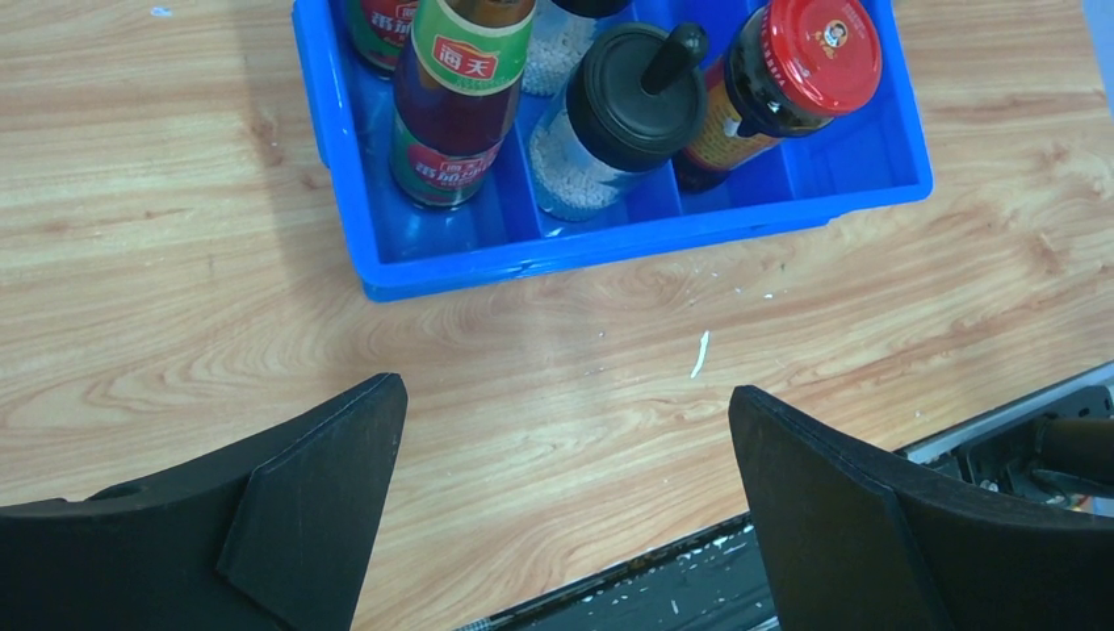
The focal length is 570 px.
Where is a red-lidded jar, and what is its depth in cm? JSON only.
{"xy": [795, 75], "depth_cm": 24.8}
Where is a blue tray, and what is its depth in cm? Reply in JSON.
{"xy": [660, 222], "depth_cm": 27.8}
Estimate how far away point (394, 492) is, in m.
0.307
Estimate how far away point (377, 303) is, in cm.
31.1
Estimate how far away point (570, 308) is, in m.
0.352
